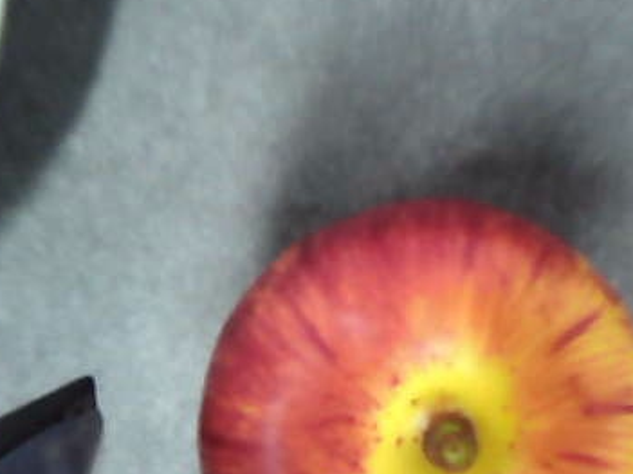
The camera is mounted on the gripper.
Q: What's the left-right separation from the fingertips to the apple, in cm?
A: right 0.7
